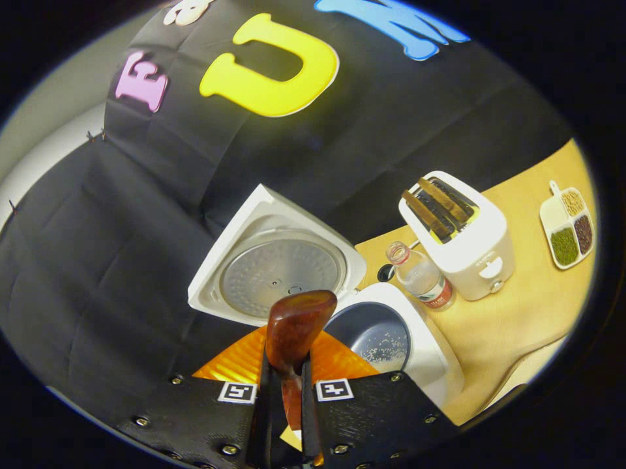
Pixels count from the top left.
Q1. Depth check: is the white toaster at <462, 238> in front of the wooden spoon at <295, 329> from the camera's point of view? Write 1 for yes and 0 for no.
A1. 0

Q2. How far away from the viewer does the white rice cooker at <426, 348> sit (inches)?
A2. 7.3

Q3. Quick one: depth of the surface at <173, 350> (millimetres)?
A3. 591

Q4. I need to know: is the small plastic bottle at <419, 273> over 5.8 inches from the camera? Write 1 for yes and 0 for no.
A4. 1

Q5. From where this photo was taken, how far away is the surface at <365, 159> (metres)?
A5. 0.488

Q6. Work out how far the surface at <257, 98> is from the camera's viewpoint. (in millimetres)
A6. 394

